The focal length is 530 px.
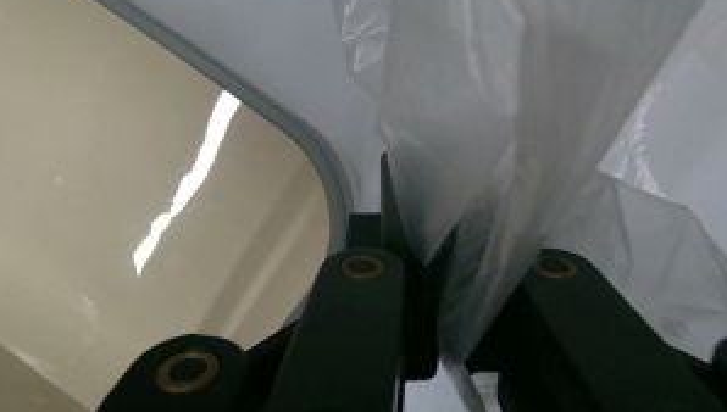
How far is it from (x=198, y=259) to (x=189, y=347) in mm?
194

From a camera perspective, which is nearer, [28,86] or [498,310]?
[498,310]

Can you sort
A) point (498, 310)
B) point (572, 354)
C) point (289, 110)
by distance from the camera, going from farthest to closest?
point (289, 110)
point (498, 310)
point (572, 354)

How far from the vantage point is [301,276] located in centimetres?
24.6

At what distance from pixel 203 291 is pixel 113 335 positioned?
51mm

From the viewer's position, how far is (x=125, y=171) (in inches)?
9.85

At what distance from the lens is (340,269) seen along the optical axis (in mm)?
79

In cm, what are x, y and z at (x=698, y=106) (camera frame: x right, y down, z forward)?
(14.1, -4.2, 21.2)

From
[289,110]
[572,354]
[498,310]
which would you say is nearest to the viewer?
[572,354]

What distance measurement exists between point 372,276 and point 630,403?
3.7cm

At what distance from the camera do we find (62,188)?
25.5cm

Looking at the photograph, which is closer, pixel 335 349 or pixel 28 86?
pixel 335 349

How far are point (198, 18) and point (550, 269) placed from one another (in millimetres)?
213

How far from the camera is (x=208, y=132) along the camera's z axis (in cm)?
24.2

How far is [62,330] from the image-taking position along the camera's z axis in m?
0.265

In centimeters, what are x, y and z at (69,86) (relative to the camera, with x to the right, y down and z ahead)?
(-13.6, -5.6, 24.8)

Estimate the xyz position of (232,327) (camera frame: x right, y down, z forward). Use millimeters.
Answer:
(-61, 57, 254)

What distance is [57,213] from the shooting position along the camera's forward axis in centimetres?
25.7

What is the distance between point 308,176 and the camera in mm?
239

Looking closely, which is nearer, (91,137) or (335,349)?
(335,349)

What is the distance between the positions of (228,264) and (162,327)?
0.046 m

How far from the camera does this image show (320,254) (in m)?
0.244

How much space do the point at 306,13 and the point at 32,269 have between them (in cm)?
17.9
